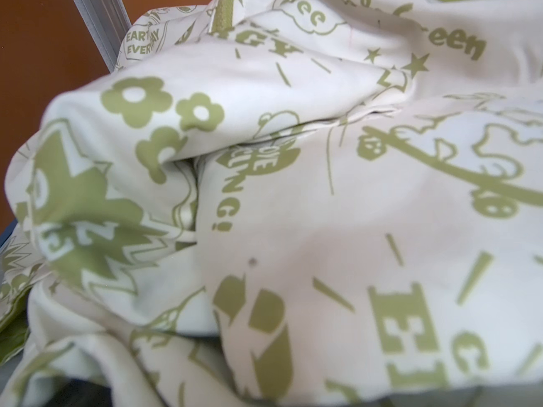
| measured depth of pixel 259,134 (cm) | 8.1 |
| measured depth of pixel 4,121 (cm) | 28.5 |
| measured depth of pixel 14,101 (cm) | 29.3 |
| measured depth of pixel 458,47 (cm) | 8.7 |
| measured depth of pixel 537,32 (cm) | 7.6 |
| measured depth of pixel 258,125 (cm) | 7.9 |
